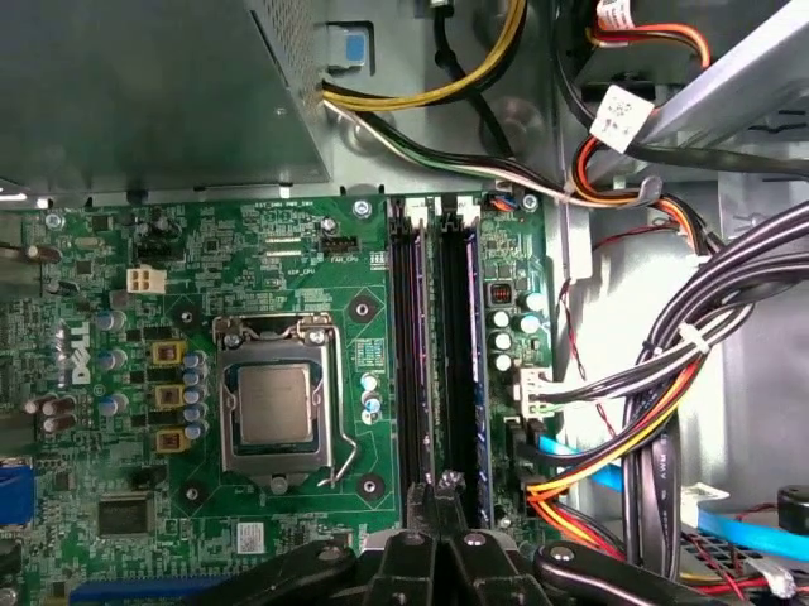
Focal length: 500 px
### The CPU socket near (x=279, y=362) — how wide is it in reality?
The CPU socket near (x=279, y=362): about 49 mm.

